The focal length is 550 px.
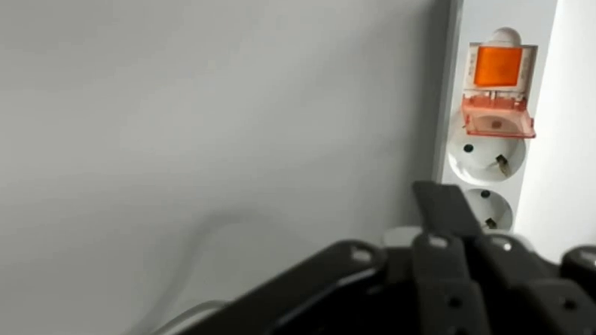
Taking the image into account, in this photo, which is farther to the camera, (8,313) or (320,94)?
(8,313)

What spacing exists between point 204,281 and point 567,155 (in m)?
0.26

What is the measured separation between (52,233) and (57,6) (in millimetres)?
166

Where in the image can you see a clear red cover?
[498, 119]

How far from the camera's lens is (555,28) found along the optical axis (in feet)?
0.94

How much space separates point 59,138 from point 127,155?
46 millimetres

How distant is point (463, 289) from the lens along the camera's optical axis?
100mm

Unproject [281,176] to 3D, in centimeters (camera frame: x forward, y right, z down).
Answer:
(35.8, -1.0, 0.6)

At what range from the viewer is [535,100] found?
0.886 ft

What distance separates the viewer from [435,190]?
0.515 ft

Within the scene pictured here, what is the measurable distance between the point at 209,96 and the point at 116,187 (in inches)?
3.88

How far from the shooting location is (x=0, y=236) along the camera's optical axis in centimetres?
42.0

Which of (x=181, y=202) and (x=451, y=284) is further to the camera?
(x=181, y=202)

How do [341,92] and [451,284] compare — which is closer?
[451,284]

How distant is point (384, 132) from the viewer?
1.088 feet

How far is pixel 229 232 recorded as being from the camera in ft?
1.26

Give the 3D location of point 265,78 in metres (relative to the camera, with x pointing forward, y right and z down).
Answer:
(0.329, -0.019, -0.053)

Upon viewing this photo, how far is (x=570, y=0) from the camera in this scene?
280mm
